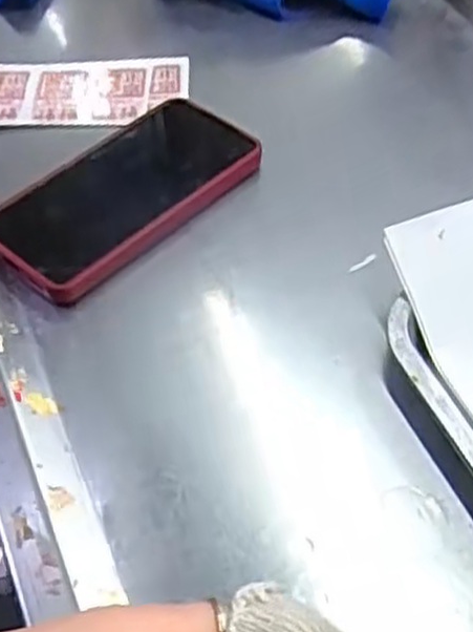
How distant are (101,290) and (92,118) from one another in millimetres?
157

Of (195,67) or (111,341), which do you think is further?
(195,67)

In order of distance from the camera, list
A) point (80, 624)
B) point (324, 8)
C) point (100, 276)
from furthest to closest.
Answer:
point (324, 8), point (100, 276), point (80, 624)

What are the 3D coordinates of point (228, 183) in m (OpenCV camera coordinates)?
(-0.006, -0.079, 0.518)

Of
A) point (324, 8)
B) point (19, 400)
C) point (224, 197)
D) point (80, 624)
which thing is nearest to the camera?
point (80, 624)

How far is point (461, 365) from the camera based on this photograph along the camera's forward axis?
41.5 cm

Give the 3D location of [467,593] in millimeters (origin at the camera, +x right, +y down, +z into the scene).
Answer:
(99, 119, 343)

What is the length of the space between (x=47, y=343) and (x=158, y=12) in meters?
0.387

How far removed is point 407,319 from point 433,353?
0.022m

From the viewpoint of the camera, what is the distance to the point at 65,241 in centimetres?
47.0

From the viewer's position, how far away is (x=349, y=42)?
0.667m

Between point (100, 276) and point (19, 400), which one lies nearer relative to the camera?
point (19, 400)

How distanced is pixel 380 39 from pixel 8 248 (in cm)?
36.4

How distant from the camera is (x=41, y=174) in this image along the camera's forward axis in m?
0.520

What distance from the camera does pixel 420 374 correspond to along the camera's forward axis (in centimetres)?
40.1

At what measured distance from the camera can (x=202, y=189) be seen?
19.93 inches

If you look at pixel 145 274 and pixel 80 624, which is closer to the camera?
pixel 80 624

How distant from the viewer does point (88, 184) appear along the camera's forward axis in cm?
50.2

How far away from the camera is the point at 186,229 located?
1.622 feet

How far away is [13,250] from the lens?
45.8 centimetres

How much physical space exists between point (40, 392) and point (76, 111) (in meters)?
0.232

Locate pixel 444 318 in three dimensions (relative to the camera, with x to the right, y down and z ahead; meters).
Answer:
(0.105, 0.002, 0.425)

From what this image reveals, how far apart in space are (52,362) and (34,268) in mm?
56
